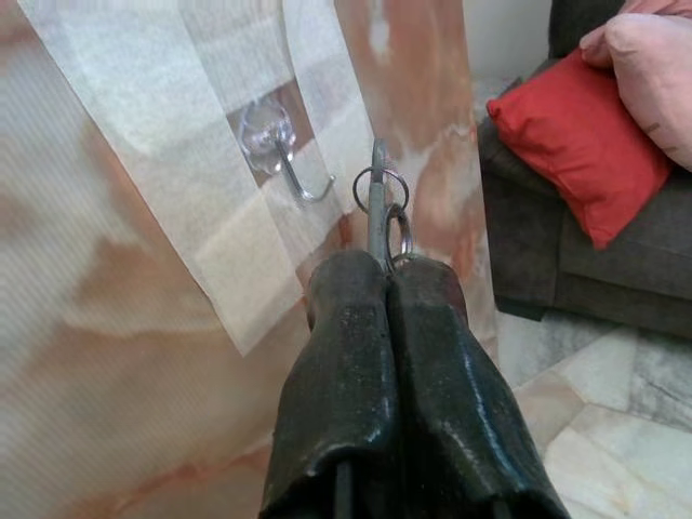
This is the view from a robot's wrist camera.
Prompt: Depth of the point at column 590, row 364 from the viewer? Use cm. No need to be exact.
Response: ~101 centimetres

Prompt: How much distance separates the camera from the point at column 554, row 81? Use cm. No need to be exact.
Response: ~84 centimetres

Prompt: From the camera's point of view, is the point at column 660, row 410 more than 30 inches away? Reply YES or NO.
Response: YES

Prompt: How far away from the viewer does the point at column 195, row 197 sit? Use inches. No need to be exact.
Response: ~5 inches

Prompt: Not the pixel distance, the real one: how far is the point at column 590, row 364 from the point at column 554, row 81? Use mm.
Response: ~636 millimetres

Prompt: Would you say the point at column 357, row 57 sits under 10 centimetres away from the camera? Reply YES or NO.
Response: NO

